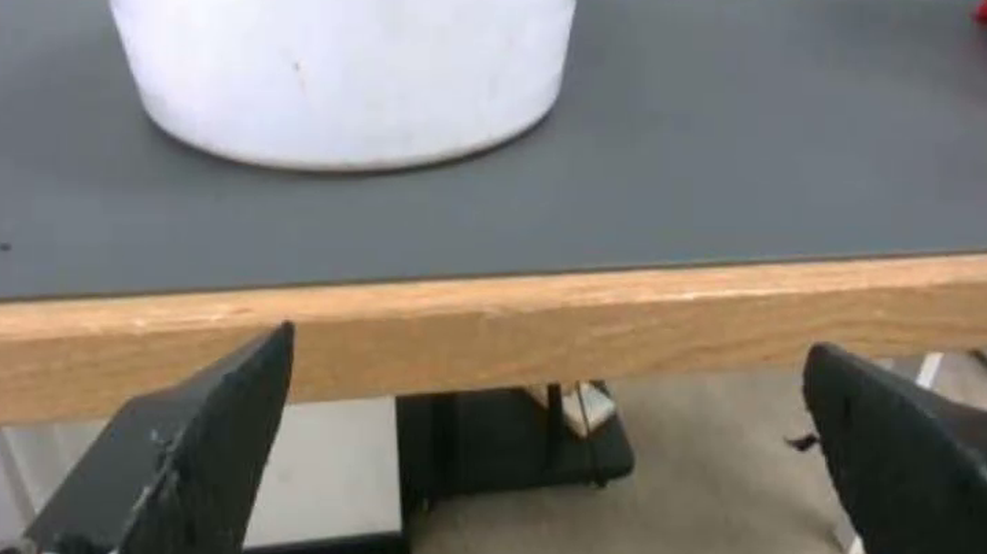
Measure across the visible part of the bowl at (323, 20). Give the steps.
Actual size ≈ 17.9 cm
Endpoints: (114, 20), (573, 20)
Apparent size = 573 - 114 = 459 px
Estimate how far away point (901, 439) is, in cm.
9.9
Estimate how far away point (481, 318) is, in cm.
20.7
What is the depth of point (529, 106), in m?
0.282
